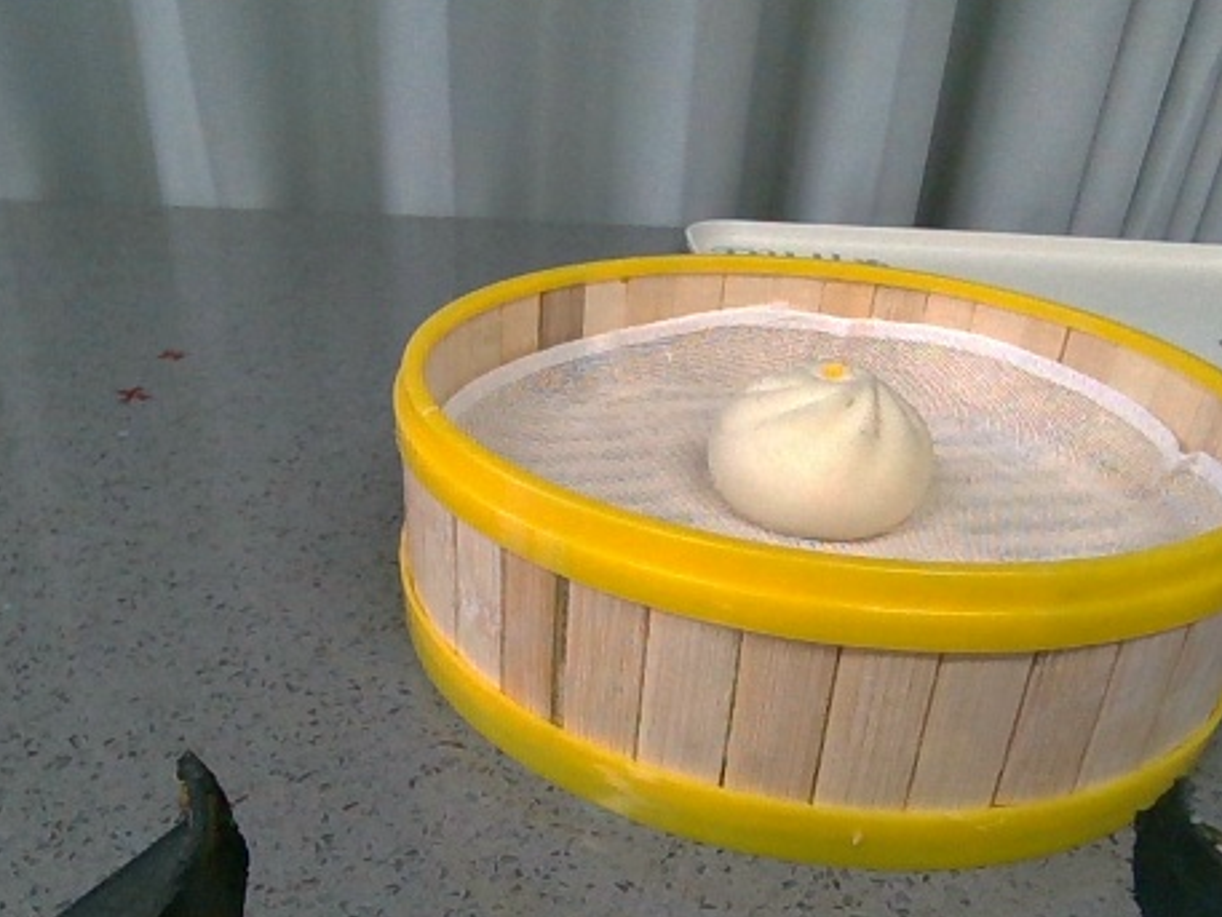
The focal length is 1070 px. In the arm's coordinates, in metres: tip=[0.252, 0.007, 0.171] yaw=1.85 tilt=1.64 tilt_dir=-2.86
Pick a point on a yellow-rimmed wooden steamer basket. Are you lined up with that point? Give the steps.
Yellow-rimmed wooden steamer basket: at (854, 699)
Where the gripper would land if lowered straight down: below the image
Offset right in the image ≈ 0.039 m
Offset up in the image ≈ 0.081 m
Image right, in the arm's axes = (cos(yaw), sin(yaw)) = (cos(1.85), sin(1.85)) = (-0.276, 0.961)
Image up, in the arm's axes = (-sin(yaw), cos(yaw)) = (-0.961, -0.276)
Move = offset right · image right + offset up · image up = 0.039 · (-0.276, 0.961) + 0.081 · (-0.961, -0.276) = (-0.089, 0.015) m
Goal = tip + move = (0.252, 0.007) + (-0.089, 0.015) = (0.163, 0.022) m
Distance to move = √((-0.089)² + 0.015²) = 0.090 m
Lined up (within 0.02 m)? 0.090 ≥ 0.02, so no
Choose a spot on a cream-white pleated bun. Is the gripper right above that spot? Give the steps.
Cream-white pleated bun: at (822, 450)
Where the gripper would land if lowered straight down: below the image
Offset right in the image ≈ 0.049 m
Offset up in the image ≈ 0.166 m
Image right, in the arm's axes = (cos(yaw), sin(yaw)) = (cos(1.85), sin(1.85)) = (-0.276, 0.961)
Image up, in the arm's axes = (-sin(yaw), cos(yaw)) = (-0.961, -0.276)
Move = offset right · image right + offset up · image up = 0.049 · (-0.276, 0.961) + 0.166 · (-0.961, -0.276) = (-0.173, 0.001) m
Goal = tip + move = (0.252, 0.007) + (-0.173, 0.001) = (0.079, 0.008) m
Distance to move = √((-0.173)² + 0.001²) = 0.173 m
Lined up (within 0.02 m)? 0.173 ≥ 0.02, so no
